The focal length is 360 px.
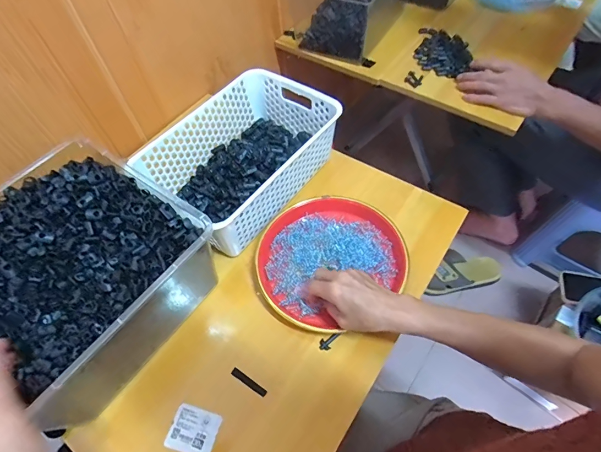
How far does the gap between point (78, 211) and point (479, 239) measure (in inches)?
42.47

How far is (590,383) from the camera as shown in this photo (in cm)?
36.8

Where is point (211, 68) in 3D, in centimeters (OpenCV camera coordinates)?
(-20.0, -35.2, 81.3)

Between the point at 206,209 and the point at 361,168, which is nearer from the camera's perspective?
the point at 206,209

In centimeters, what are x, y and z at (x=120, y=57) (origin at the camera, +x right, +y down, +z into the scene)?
(-31.1, -29.2, 62.8)

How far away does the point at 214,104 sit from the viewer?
2.070 ft

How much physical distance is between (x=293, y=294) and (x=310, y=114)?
327 mm

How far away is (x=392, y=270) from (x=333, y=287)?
139 millimetres

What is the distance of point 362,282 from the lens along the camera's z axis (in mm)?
457

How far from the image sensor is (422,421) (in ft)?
1.645

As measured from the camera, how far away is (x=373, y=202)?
68.0 centimetres

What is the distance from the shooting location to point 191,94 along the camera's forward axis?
0.802m

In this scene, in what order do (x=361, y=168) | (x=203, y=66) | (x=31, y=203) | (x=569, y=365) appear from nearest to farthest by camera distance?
(x=569, y=365) → (x=31, y=203) → (x=361, y=168) → (x=203, y=66)

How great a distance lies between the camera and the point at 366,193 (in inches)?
26.87

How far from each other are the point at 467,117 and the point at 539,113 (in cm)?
12.7

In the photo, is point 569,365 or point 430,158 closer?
point 569,365

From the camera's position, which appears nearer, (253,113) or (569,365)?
(569,365)

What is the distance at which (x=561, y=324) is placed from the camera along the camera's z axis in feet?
2.680

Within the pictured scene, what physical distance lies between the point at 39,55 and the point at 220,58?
37.4cm

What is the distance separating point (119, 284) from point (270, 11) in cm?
72.9

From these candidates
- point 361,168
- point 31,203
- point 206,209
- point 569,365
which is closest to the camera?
point 569,365

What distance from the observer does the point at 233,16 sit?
2.595 feet

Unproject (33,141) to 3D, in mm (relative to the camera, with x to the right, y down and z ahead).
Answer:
(-420, -132, 571)
